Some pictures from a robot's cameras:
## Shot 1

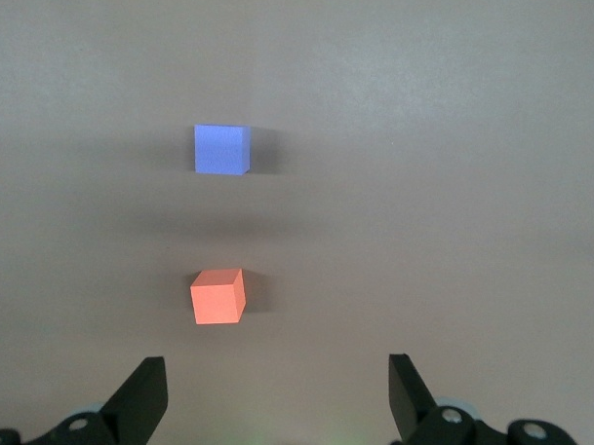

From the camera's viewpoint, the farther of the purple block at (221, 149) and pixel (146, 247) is pixel (146, 247).
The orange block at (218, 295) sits 53 cm from the camera.
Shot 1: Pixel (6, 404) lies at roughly 67 cm from the camera.
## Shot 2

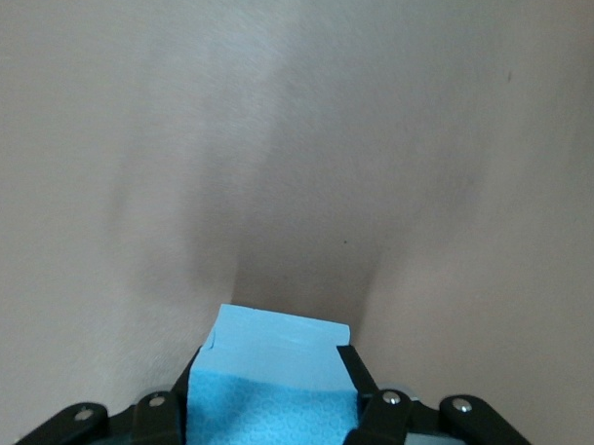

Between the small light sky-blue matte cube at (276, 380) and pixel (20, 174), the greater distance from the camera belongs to pixel (20, 174).
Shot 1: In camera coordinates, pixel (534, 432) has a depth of 9 cm.
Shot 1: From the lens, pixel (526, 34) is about 47 cm away.
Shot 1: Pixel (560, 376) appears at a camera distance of 61 cm.
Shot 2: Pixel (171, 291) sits 18 cm from the camera.
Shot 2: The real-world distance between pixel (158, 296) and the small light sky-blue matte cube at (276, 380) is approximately 9 cm.
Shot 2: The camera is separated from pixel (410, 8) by 18 cm.
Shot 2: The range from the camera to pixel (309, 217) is 18 cm.
